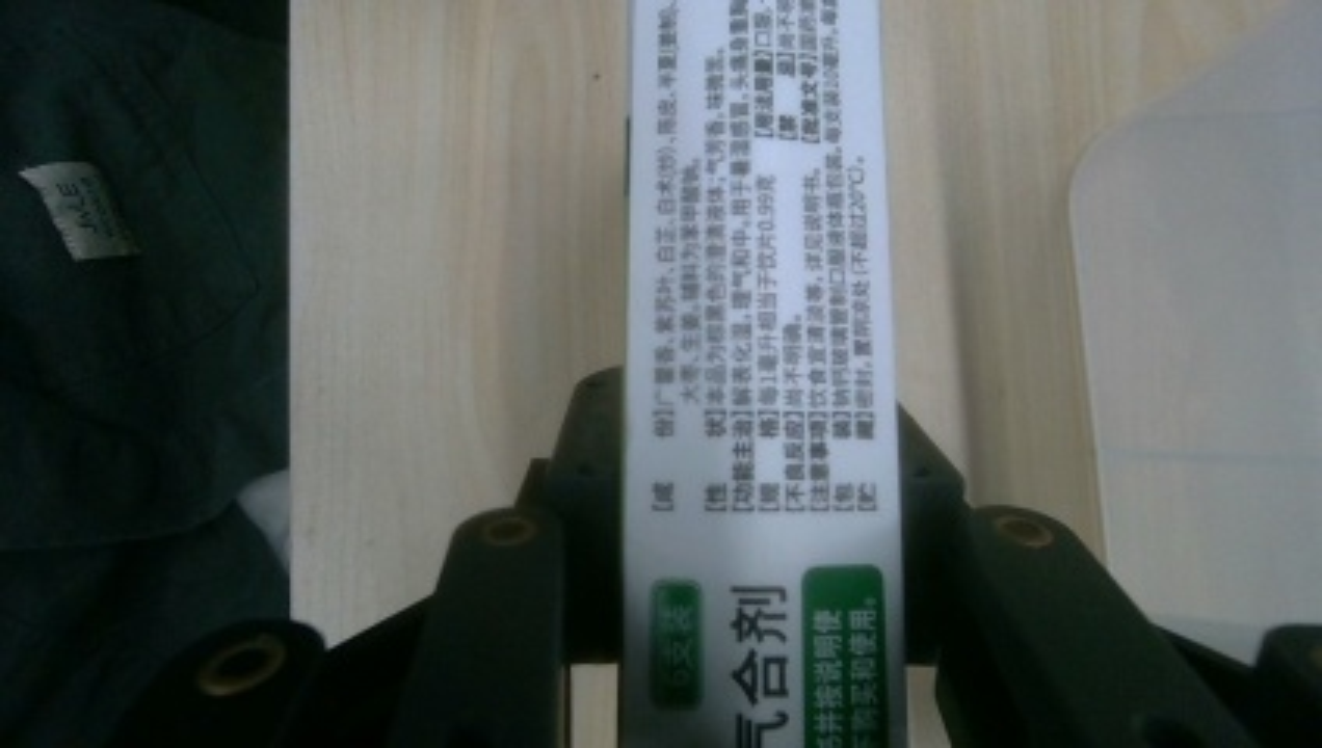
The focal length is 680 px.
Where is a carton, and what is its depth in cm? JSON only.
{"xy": [756, 282], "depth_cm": 7.5}
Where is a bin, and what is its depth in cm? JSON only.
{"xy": [1198, 313], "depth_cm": 18.9}
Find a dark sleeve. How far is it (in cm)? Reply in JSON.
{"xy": [141, 313], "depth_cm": 24.6}
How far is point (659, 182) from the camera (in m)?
0.076
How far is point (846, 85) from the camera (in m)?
0.078
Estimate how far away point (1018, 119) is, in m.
0.191
